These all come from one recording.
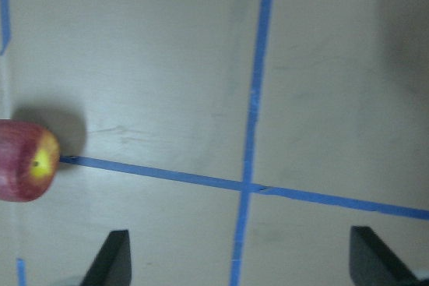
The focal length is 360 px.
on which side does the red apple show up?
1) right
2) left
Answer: 2
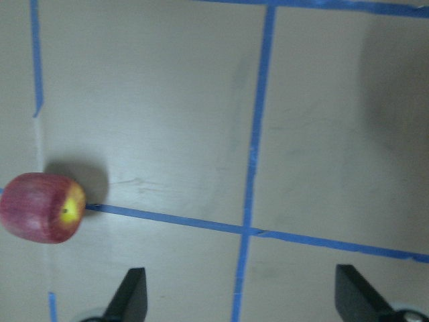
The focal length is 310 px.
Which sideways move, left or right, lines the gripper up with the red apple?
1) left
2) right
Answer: 1
